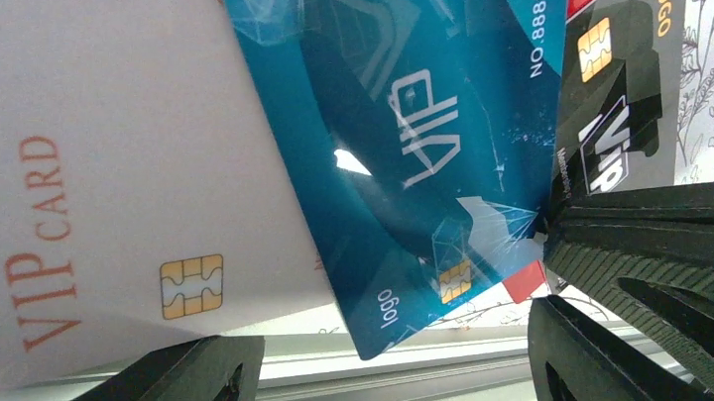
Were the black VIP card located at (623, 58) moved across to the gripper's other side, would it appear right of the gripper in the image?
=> no
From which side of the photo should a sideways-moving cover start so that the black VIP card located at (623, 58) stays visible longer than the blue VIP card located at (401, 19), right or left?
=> left
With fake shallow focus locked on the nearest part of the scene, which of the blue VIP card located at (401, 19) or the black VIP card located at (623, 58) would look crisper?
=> the blue VIP card
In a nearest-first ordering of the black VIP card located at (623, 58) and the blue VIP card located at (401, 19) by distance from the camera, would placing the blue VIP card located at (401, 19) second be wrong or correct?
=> wrong
